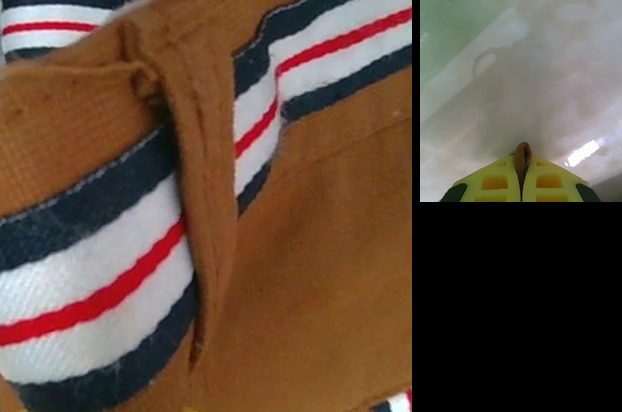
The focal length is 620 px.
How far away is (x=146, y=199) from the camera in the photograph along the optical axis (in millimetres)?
63

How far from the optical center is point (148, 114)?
6.3 centimetres

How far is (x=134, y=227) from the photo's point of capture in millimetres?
62

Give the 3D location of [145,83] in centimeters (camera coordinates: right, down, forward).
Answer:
(-0.6, -1.2, 6.2)

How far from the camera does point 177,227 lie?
6.9cm

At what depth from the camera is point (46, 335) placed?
57mm

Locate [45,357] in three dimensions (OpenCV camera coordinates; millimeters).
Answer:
(-15, 15, 58)

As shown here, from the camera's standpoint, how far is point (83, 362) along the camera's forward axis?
5.9cm

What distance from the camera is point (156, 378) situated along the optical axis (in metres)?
0.07

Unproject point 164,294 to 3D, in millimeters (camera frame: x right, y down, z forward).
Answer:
(-5, 10, 67)

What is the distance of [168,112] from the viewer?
6.5 cm

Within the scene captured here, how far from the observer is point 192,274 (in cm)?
7.2
